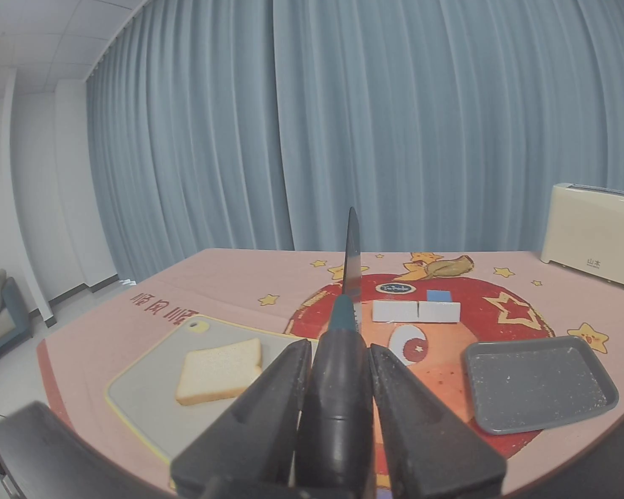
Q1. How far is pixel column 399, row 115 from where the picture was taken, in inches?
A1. The range from the camera to pixel column 399, row 115 is 30.6 in.

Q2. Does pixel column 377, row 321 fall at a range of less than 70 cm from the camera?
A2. yes

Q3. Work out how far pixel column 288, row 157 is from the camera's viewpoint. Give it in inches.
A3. From where the picture was taken, pixel column 288, row 157 is about 38.9 in away.

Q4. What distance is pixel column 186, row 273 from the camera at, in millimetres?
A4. The range from the camera to pixel column 186, row 273 is 551 mm.

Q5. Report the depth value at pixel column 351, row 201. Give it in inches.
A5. In camera coordinates, pixel column 351, row 201 has a depth of 40.4 in.

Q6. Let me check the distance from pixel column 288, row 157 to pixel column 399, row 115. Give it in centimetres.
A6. Taking depth into account, pixel column 288, row 157 and pixel column 399, row 115 are 53.6 cm apart.

